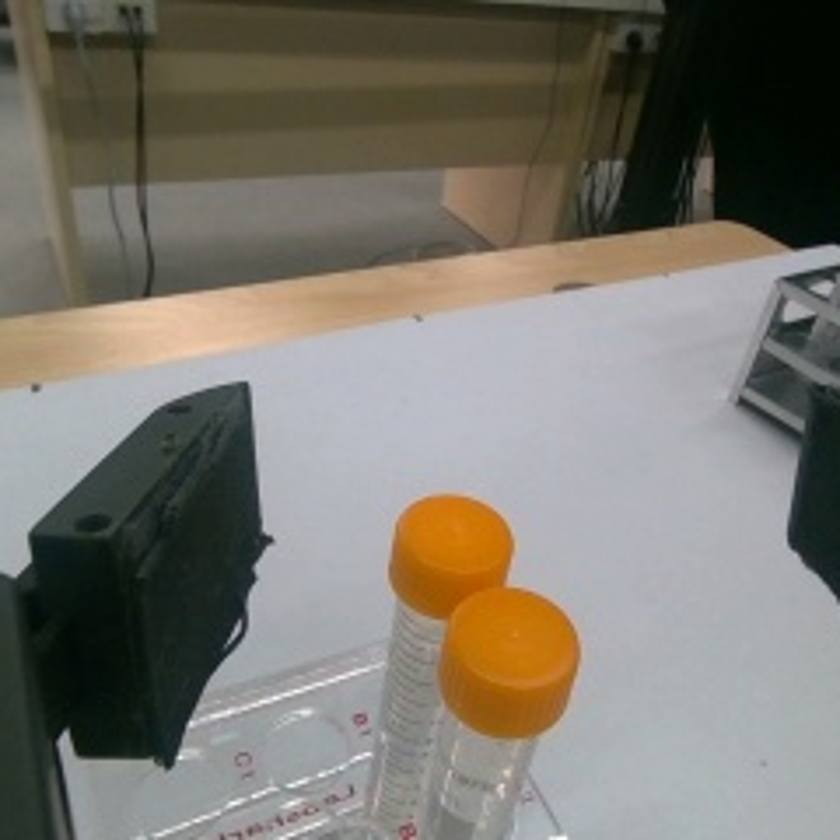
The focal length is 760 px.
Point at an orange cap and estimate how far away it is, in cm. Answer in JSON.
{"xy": [512, 652], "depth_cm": 11.1}
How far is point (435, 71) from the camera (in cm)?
155.8
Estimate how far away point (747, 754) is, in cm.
23.9
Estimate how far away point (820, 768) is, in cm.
23.8
